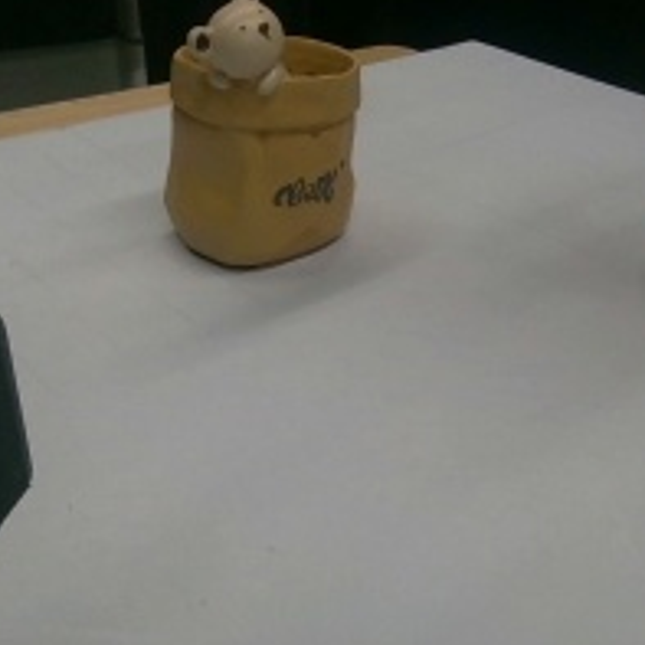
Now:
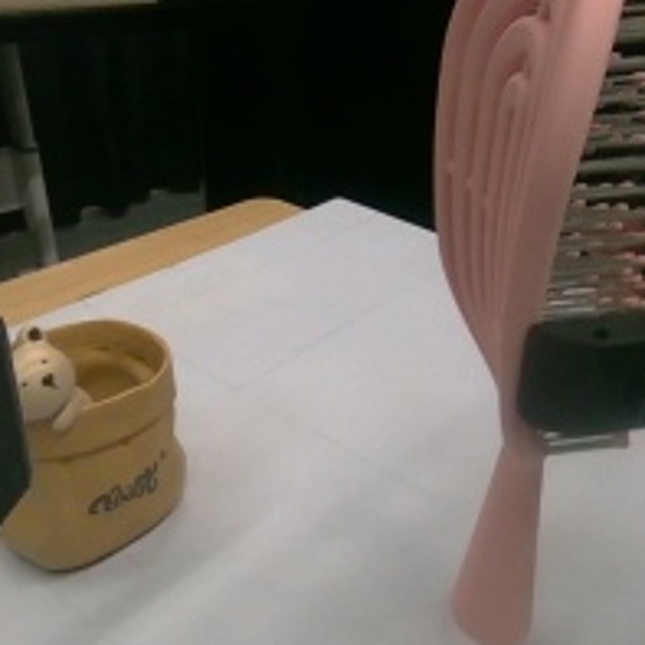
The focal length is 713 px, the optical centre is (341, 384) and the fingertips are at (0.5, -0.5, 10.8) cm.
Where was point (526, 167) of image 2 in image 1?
out of view
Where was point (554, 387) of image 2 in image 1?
out of view
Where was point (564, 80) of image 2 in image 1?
out of view
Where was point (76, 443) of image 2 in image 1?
[275, 117]
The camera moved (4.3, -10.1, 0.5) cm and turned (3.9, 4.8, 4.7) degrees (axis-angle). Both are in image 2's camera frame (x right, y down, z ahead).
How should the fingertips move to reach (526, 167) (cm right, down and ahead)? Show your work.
In image 1: out of view, so can't triangulate
Depth ≈ 11.9 cm
Right of the camera = (x - centre x) × depth / focal length = (526 - 341) × 11.9 / 713 = 3.1 cm
Down from the camera = (y - centre y) × depth / focal length = (167 - 384) × 11.9 / 713 = -3.6 cm
Offset = (right, down, depth) - fingertips = (3.1, -3.6, 11.9) - (0.5, -0.5, 10.8) = (2.6, -3.1, 1.1) cm
Between the fingers? no
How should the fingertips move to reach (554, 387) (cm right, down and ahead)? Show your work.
In image 1: out of view, so can't triangulate
Depth ≈ 12.9 cm
Right of the camera = (x - centre x) × depth / focal length = (554 - 341) × 12.9 / 713 = 3.9 cm
Down from the camera = (y - centre y) × depth / focal length = (387 - 384) × 12.9 / 713 = 0.1 cm
Offset = (right, down, depth) - fingertips = (3.9, 0.1, 12.9) - (0.5, -0.5, 10.8) = (3.4, 0.6, 2.1) cm
Between the fingers? no
